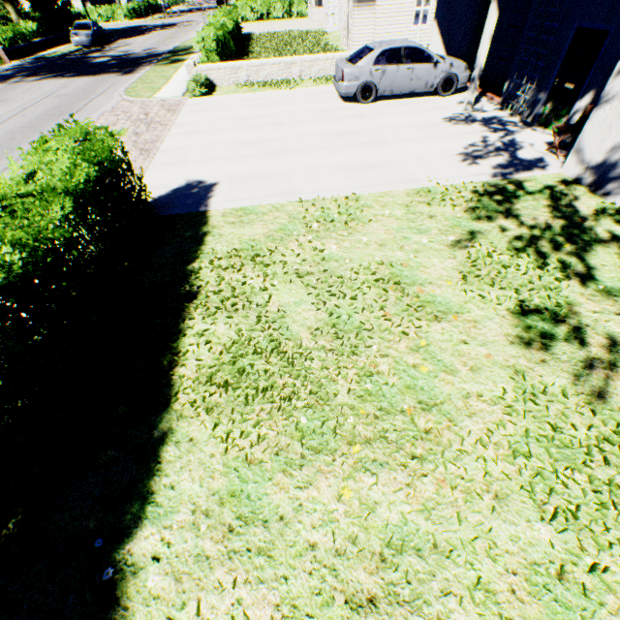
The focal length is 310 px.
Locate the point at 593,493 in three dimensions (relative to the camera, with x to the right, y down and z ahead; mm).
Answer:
(2603, 1686, 2848)

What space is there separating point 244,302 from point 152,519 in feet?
9.31

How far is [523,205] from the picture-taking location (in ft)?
20.5

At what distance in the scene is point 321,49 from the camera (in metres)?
19.9

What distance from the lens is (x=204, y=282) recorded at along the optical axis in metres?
5.15

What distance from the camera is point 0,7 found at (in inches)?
1272

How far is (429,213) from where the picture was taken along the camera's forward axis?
245 inches

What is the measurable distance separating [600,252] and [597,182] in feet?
7.56

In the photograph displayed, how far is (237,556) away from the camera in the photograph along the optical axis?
2.67 m

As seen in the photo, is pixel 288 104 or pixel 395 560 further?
pixel 288 104

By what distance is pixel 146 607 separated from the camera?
2482 millimetres

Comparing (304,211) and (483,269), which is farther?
(304,211)

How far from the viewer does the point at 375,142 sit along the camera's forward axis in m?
8.88

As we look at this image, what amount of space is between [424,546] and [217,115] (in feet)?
44.4

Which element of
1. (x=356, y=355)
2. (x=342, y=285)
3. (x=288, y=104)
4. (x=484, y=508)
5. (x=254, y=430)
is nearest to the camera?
(x=484, y=508)

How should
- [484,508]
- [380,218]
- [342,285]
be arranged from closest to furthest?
[484,508]
[342,285]
[380,218]

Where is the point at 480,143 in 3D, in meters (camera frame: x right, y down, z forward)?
(4.63, -4.52, 8.44)

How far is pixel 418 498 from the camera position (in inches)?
114

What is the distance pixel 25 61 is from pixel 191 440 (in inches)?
1393

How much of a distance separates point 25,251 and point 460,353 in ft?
16.8

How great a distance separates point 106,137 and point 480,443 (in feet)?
23.3

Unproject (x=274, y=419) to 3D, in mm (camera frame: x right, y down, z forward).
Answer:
(-397, 1235, 3482)

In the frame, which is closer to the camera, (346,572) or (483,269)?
(346,572)
